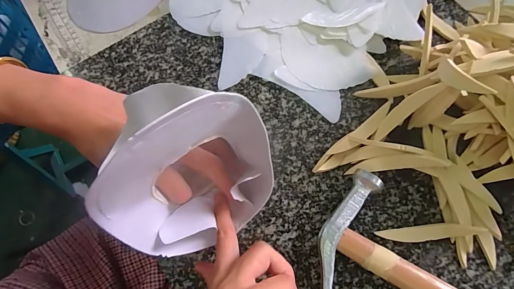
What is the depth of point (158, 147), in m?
0.194
